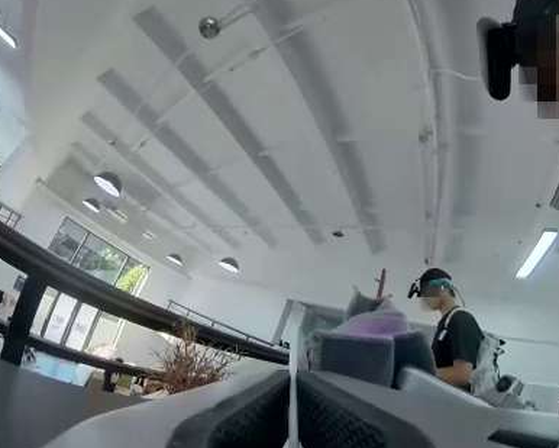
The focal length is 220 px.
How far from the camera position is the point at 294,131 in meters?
3.181

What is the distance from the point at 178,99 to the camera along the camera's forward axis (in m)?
3.287

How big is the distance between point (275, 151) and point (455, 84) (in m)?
2.670

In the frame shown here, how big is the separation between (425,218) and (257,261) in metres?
4.453

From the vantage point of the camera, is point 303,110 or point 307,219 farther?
point 307,219

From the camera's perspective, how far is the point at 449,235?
3192mm

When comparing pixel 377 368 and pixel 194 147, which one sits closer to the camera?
pixel 377 368

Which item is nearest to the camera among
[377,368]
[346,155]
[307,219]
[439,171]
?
[377,368]

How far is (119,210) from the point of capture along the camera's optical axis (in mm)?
5539

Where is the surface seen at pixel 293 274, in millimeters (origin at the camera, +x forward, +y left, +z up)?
(5425, -345, -1278)

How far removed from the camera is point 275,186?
4208 millimetres

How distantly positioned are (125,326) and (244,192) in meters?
5.550

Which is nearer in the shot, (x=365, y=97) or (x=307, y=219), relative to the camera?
(x=365, y=97)

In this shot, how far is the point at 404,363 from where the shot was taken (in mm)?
138

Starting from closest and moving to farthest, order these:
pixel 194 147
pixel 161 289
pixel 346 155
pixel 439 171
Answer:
1. pixel 439 171
2. pixel 346 155
3. pixel 194 147
4. pixel 161 289

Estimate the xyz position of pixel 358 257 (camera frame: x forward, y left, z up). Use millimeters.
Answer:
(4833, -1825, -739)

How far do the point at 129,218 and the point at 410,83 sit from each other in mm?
6899

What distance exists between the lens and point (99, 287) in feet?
1.675

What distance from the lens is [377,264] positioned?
451.9cm

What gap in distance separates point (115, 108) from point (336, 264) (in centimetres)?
571.2

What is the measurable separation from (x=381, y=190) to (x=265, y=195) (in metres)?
2.342

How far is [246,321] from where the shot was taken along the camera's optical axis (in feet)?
17.301

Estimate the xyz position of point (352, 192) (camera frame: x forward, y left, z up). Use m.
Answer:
(3.504, -1.184, 0.542)
